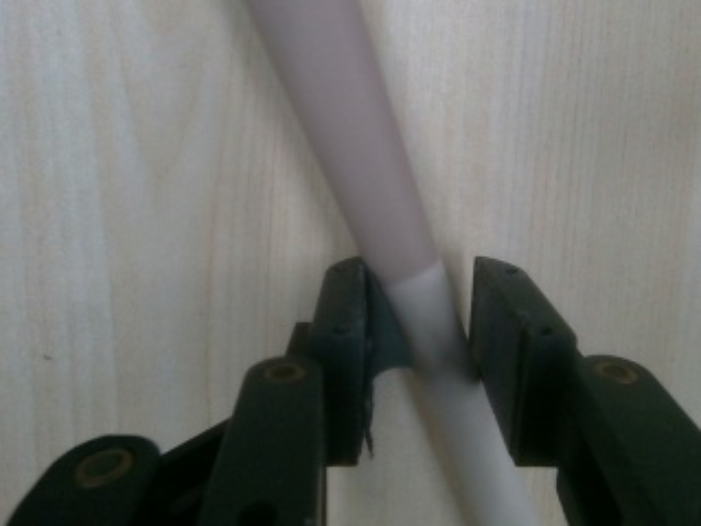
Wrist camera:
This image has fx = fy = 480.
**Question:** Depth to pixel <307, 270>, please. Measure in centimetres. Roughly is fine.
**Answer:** Around 11 centimetres

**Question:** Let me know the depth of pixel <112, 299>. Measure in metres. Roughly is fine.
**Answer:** Around 0.11 metres

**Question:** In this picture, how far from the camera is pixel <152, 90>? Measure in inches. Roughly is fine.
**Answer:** Around 4 inches

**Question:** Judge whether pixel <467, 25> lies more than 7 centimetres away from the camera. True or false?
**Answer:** True

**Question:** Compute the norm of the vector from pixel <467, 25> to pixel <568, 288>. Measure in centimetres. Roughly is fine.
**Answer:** Around 7 centimetres

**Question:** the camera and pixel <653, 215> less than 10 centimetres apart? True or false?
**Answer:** False

